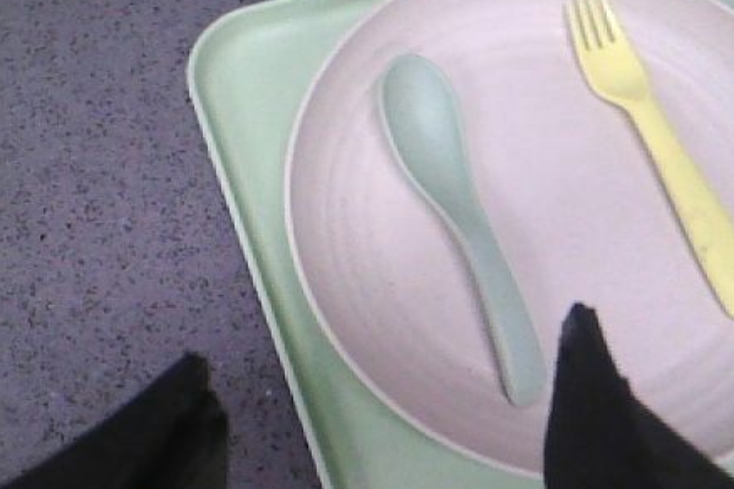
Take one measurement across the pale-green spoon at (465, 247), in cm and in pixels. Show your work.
Actual span ≈ 15.4 cm
Endpoints: (402, 58), (518, 405)
Apparent span = √((518 - 402)² + (405 - 58)²) = 366 px
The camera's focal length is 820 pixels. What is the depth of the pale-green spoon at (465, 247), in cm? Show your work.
Depth = focal length × actual span / apparent span = 820 × 15.4 / 366 = 34.5 cm
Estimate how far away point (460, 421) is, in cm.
28.7
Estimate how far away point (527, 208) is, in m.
0.349
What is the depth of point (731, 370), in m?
0.327
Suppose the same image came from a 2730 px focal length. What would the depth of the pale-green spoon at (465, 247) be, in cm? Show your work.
Depth = focal length × actual span / apparent span = 2730 × 15.4 / 366 = 114.9 cm
